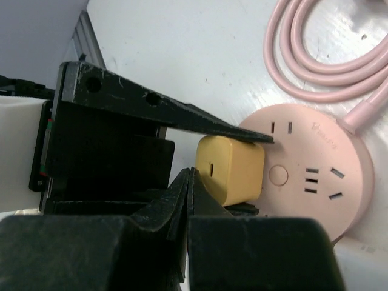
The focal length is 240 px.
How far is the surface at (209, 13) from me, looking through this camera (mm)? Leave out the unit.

258

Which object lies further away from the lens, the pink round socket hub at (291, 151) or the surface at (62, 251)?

pink round socket hub at (291, 151)

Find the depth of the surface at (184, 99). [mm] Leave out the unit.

281

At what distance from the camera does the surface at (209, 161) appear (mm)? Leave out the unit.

147

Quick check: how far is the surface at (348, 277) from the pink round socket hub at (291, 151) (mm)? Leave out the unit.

91

